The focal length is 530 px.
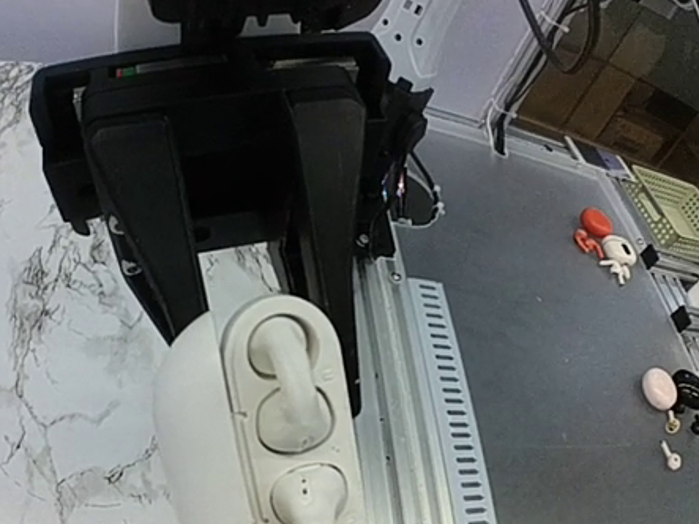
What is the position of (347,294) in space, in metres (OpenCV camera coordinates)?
(0.000, 0.007, 0.120)

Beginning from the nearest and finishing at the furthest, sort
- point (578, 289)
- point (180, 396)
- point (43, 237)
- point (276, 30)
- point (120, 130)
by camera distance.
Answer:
point (180, 396), point (120, 130), point (276, 30), point (43, 237), point (578, 289)

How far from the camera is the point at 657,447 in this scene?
1.562ft

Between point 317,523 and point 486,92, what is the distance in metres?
0.736

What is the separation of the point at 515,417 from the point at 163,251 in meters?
0.405

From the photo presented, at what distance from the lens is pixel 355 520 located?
0.101 m

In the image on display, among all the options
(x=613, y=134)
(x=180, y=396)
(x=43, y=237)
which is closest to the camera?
(x=180, y=396)

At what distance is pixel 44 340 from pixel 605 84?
298.5 cm

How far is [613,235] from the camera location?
0.680 m

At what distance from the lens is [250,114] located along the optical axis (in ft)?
0.427

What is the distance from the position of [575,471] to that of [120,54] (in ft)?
1.522

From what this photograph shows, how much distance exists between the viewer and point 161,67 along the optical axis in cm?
12.5

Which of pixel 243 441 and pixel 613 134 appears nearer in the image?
pixel 243 441

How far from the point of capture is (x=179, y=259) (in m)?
0.109

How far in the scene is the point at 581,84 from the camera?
2609 millimetres

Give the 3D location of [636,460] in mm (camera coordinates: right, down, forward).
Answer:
(290, 191, 455)

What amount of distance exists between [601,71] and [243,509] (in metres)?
3.021

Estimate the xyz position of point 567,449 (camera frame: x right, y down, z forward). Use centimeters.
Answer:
(20.0, 16.6, 43.7)

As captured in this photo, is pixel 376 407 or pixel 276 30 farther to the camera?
pixel 376 407

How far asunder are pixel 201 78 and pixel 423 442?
33.9 centimetres

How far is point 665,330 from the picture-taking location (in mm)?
611

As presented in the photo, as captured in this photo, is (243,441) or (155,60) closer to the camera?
(243,441)

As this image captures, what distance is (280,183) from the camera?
160mm
